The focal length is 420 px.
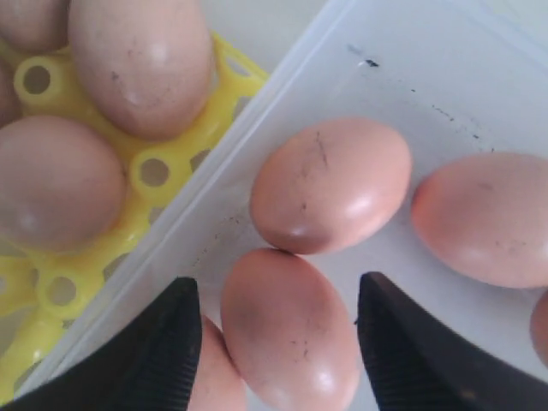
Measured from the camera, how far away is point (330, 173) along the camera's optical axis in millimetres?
128

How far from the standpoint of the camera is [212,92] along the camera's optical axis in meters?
0.140

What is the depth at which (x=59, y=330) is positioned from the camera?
14.6cm

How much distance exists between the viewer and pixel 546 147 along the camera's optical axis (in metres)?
0.168

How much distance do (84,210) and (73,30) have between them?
0.051 meters

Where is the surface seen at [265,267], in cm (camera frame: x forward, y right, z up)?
(13.4, -0.2, -2.5)

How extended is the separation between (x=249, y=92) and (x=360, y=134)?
41 mm

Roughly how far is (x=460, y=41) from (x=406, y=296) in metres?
0.121

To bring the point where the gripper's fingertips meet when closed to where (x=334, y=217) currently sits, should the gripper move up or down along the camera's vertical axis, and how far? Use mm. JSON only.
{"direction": "up", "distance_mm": 25}

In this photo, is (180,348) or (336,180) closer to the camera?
(180,348)

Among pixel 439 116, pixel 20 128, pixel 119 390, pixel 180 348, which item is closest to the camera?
pixel 119 390

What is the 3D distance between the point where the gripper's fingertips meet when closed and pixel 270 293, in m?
0.008

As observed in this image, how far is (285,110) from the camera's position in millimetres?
176

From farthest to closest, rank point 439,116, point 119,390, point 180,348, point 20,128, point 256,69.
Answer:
point 439,116
point 256,69
point 20,128
point 180,348
point 119,390

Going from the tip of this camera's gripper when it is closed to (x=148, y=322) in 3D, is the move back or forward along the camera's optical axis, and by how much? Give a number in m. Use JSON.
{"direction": "back", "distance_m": 0.030}

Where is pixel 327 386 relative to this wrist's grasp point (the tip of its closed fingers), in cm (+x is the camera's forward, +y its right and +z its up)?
(0.1, 1.4, -2.3)

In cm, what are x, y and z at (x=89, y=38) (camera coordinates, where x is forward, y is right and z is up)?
(11.8, -5.1, 4.1)

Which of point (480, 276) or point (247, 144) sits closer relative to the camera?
point (480, 276)

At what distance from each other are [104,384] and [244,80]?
10.0 centimetres

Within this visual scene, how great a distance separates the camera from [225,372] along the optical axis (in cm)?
13.5

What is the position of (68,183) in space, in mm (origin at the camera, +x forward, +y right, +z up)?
(121, -58, 1)

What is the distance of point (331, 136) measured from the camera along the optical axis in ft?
0.424

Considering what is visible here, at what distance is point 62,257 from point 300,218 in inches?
3.15

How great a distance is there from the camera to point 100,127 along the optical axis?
142mm

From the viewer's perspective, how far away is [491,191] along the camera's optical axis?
0.123m

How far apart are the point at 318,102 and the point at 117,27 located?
0.283 ft

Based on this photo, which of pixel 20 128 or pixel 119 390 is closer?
pixel 119 390
